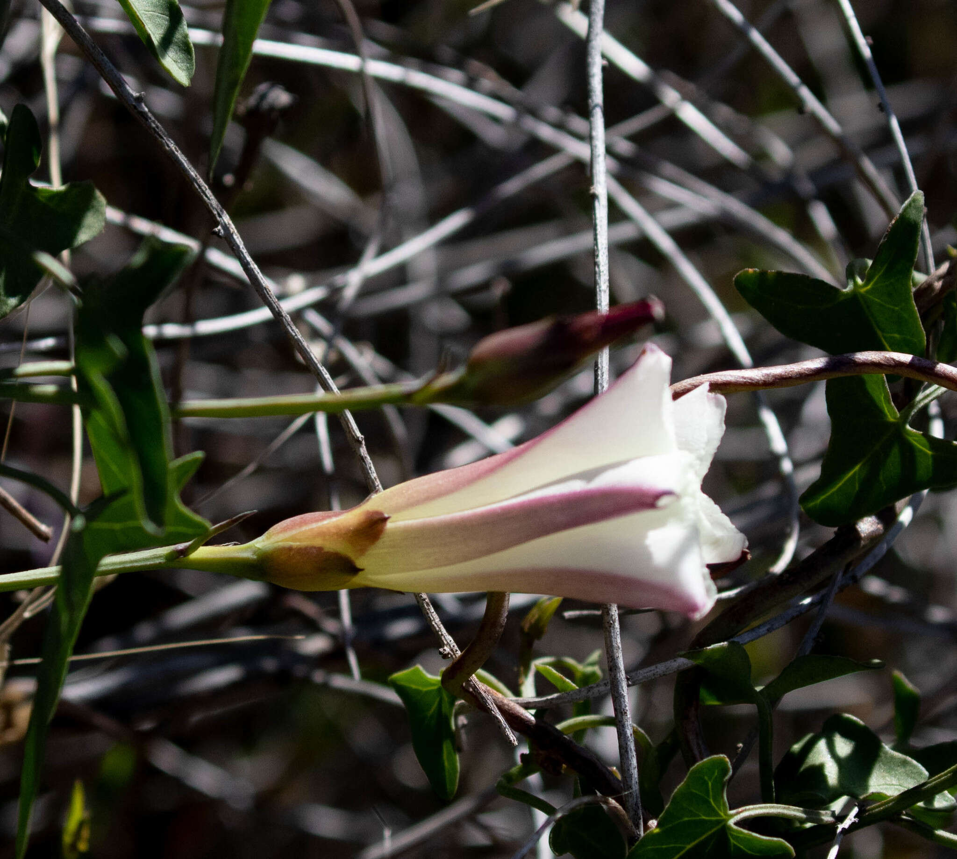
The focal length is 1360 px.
(1) Need depth of the flower tube from the camera.
Solution: Estimated at 11.1 cm.
(2) Measure the flower tube for me, longest side.
Solution: That's around 4.3 cm.
(3) What's the biggest dimension of the arrowhead-shaped leaf at 122,469?
Solution: I'd guess 4.8 cm.
